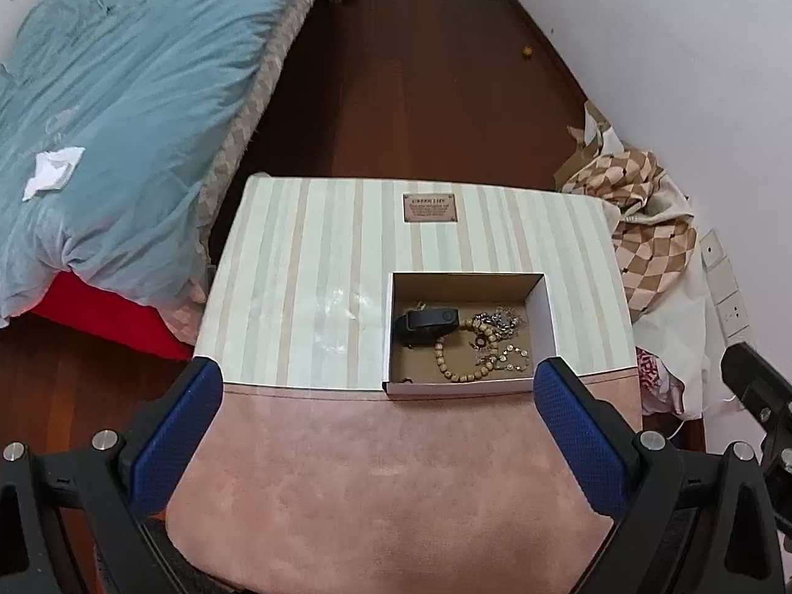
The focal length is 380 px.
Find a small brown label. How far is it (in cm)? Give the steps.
Position in the image: (430, 207)
Opposite edges: (403, 208), (456, 207)
Size in pixels = √((456 - 403)² + (208 - 207)²) = 53 px
Actual size ≈ 7.6 cm
Depth = focal length × actual size / size in pixels = 380 × 7.6 / 53 = 54.5 cm
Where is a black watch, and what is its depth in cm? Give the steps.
Position in the image: (429, 322)
Opposite edges: (393, 326), (459, 326)
Size in pixels = 459 - 393 = 66 px
Actual size ≈ 7.3 cm
Depth = focal length × actual size / size in pixels = 380 × 7.3 / 66 = 42.0 cm
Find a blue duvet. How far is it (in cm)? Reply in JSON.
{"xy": [96, 108], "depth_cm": 53.5}
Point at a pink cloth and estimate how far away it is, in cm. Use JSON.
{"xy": [386, 497], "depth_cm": 34.0}
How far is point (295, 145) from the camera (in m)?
1.259
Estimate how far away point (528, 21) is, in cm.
170.0
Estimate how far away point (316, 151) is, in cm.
124.0
